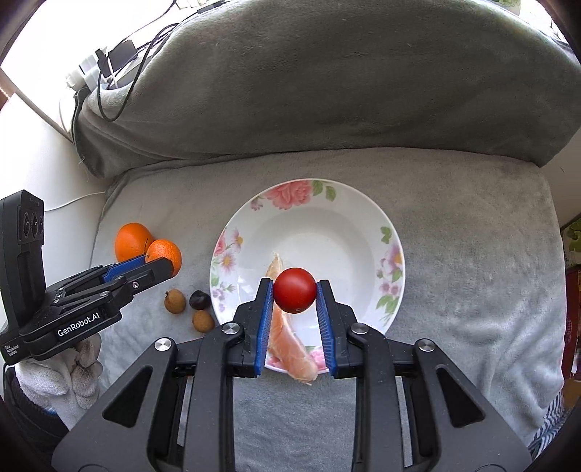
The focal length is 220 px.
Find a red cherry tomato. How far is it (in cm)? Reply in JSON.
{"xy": [294, 289], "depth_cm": 11.3}
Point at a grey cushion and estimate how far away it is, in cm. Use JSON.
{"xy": [472, 254], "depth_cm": 17.0}
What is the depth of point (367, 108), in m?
0.195
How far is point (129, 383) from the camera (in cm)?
4.4
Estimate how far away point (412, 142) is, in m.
0.223
